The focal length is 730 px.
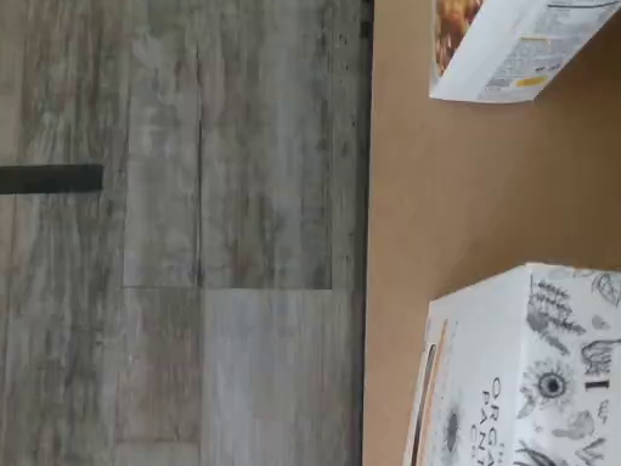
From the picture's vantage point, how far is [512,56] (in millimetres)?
347

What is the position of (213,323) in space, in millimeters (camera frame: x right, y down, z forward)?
(-62, 58, 466)

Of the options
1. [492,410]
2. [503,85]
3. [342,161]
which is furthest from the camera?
[342,161]

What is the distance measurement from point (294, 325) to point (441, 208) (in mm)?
127

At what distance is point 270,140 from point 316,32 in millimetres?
80

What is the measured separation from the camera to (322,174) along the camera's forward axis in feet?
1.586

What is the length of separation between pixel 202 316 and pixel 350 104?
171 mm

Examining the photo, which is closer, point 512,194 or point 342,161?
point 512,194

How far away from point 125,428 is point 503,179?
273mm

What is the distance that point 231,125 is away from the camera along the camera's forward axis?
488mm

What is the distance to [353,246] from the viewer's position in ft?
1.562

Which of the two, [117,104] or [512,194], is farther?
[117,104]

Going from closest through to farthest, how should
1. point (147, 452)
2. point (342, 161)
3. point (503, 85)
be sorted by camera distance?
point (503, 85)
point (147, 452)
point (342, 161)

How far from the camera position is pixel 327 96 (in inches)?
19.38

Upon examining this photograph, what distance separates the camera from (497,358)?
0.235m

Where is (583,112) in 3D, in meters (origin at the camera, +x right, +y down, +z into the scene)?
(0.151, -0.066, 0.413)

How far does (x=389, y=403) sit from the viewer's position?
1.274ft

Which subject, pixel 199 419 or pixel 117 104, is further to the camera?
pixel 117 104

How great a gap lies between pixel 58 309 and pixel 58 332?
1.5 cm

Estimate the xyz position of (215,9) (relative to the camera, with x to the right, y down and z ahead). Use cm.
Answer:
(-6.4, -15.0, 50.1)

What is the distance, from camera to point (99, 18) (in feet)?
1.637

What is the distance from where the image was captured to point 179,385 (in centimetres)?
45.9

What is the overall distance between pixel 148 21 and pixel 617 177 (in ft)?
1.021
